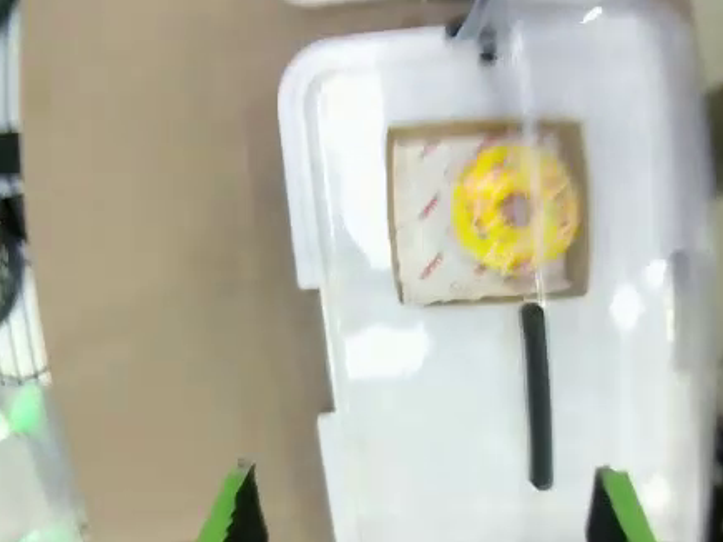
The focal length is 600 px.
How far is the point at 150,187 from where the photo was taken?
0.48m

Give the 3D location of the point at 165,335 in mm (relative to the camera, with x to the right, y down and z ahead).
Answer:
(-166, 52, 490)

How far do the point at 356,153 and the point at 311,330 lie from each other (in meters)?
0.14

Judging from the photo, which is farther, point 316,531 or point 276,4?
point 316,531

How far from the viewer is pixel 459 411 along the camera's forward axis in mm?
468

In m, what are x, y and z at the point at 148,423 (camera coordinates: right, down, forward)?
(-0.189, 0.131, 0.499)

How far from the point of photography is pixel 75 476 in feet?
1.67

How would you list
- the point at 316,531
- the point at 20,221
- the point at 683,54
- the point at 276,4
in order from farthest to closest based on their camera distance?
the point at 20,221, the point at 316,531, the point at 276,4, the point at 683,54

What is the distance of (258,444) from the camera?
49.2cm

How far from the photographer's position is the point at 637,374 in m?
0.46

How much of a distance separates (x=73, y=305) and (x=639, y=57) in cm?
51.7

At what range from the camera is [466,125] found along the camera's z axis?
1.427 ft

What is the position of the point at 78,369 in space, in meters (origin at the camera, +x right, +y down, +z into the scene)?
(-0.256, 0.085, 0.500)

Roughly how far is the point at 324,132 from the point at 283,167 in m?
0.04

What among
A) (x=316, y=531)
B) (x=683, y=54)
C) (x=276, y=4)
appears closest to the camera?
(x=683, y=54)

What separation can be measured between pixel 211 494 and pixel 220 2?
0.42m

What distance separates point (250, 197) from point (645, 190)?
1.027ft

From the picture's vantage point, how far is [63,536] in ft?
2.19

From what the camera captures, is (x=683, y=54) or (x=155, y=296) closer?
(x=683, y=54)

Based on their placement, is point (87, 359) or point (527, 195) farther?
point (87, 359)

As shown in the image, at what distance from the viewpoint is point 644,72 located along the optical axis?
423mm

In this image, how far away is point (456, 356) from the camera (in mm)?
464

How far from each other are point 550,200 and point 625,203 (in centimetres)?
7.3
